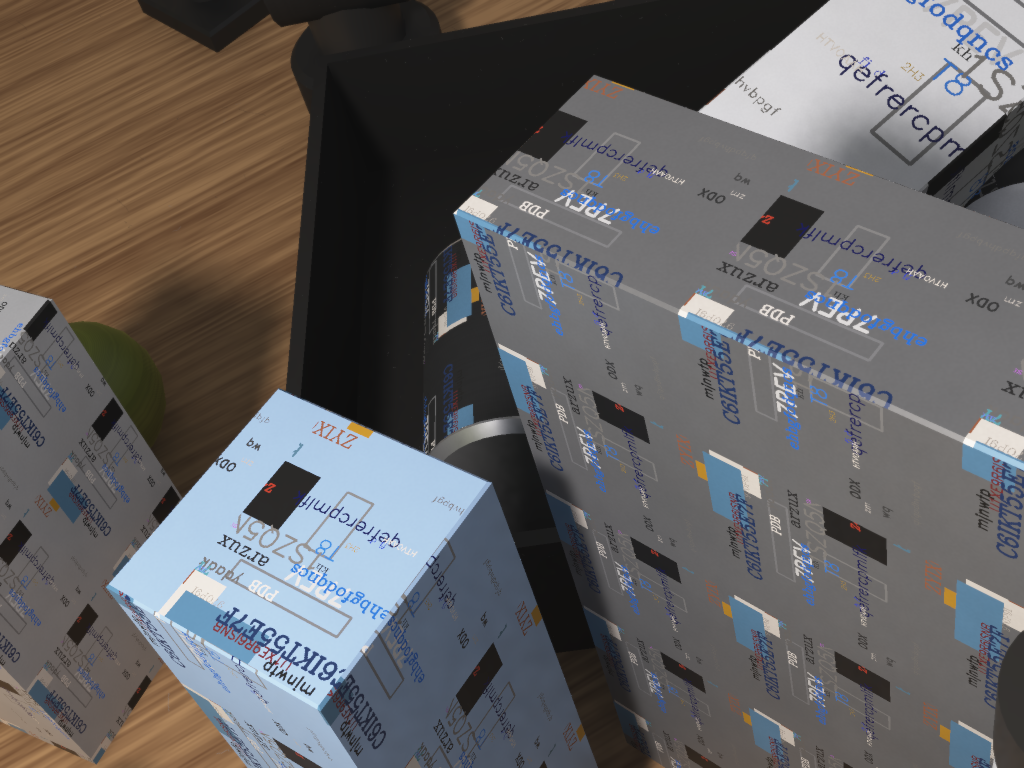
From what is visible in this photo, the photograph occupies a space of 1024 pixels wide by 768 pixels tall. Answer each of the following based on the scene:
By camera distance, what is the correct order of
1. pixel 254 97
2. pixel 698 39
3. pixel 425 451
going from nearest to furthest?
1. pixel 425 451
2. pixel 698 39
3. pixel 254 97

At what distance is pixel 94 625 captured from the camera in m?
0.562

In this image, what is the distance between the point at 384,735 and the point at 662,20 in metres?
0.440

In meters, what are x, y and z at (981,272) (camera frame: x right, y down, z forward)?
(0.093, -0.022, 0.294)

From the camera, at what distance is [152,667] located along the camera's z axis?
601mm

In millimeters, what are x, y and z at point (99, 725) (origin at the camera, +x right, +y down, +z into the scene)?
(-161, 133, 579)

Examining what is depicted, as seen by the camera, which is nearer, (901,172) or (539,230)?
(539,230)

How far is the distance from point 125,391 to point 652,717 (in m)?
0.276

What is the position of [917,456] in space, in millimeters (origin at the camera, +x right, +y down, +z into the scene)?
(78, 14, 284)

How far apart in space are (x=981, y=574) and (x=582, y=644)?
0.285m

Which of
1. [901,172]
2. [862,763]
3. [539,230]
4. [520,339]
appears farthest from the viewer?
[901,172]

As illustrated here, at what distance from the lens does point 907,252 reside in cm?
30.1

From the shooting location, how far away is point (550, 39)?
27.96 inches

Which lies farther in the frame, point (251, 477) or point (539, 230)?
point (251, 477)

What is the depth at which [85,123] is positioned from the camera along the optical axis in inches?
33.64

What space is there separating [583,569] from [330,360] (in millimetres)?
225

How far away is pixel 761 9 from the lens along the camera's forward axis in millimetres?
700

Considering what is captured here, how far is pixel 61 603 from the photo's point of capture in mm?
543

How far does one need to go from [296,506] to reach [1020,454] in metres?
0.180

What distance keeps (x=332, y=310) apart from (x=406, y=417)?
0.058 m

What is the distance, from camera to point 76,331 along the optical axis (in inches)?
25.51

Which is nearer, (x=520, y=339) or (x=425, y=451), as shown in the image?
(x=520, y=339)

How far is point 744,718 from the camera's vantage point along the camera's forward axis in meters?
0.445
